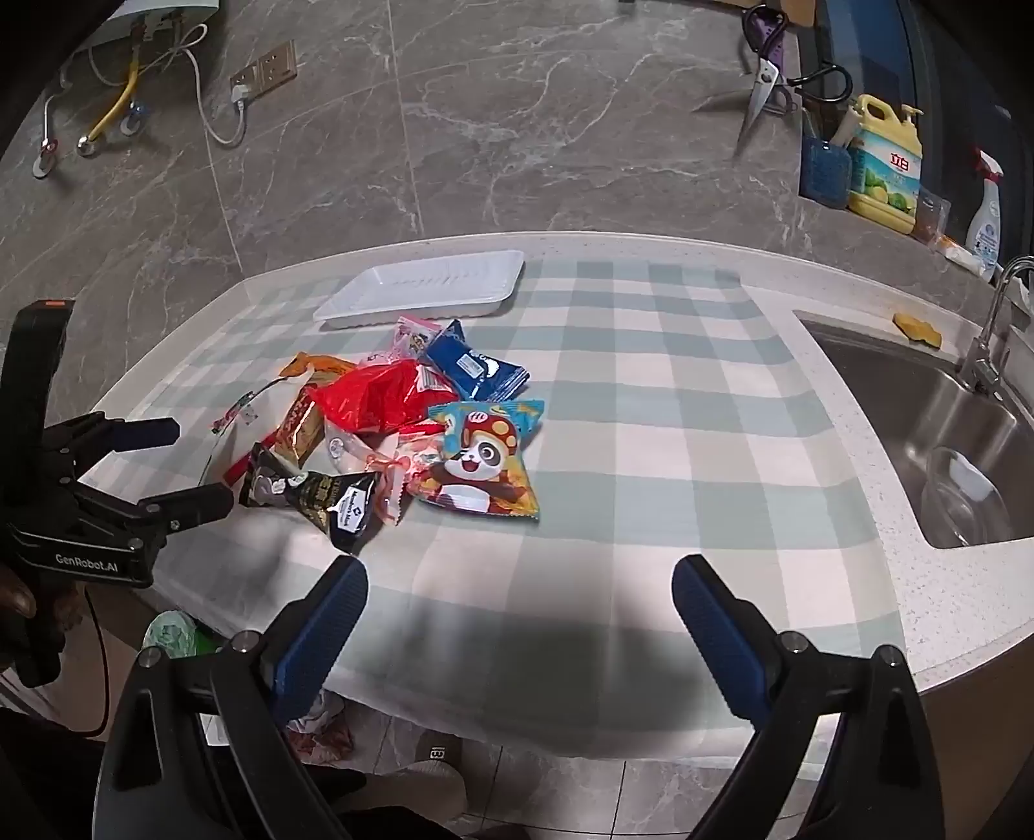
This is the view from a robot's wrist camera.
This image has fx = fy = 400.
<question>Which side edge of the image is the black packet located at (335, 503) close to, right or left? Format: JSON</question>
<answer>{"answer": "left"}</answer>
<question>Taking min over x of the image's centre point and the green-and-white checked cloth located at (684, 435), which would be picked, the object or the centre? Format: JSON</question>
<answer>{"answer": "the centre"}</answer>
